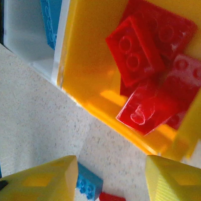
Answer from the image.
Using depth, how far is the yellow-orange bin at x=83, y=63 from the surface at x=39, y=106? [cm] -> 22.6 cm or so.
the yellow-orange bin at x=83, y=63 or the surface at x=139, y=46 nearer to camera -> The nearer one is the surface at x=139, y=46.
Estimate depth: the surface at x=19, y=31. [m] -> 0.222 m.
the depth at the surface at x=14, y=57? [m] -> Estimated at 0.389 m.
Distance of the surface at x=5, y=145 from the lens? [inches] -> Somewhere near 22.0 in.
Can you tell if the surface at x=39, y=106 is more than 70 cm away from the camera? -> No
